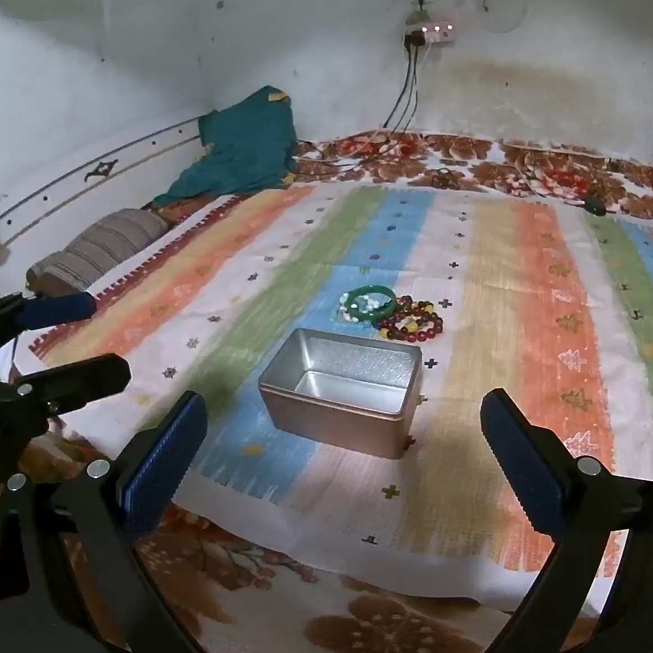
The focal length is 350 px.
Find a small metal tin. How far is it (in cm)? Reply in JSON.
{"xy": [349, 392], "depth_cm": 37.6}
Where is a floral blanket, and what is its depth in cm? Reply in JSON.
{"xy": [227, 583], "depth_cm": 16.8}
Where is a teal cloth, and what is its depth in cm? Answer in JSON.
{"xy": [252, 136], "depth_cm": 112.0}
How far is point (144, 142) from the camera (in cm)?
101.8
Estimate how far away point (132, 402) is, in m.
0.375
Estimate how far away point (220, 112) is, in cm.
121.8
